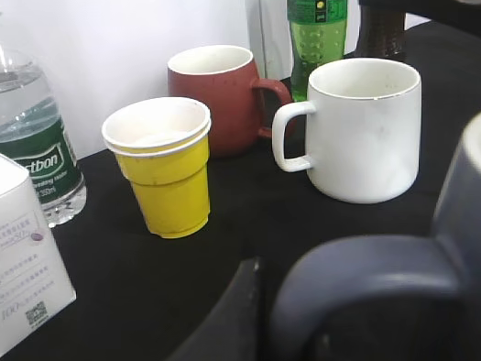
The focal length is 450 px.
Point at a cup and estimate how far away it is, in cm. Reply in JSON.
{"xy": [362, 107], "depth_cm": 30.4}
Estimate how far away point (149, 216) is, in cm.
31.3
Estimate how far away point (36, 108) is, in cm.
30.9
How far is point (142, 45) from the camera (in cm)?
44.3
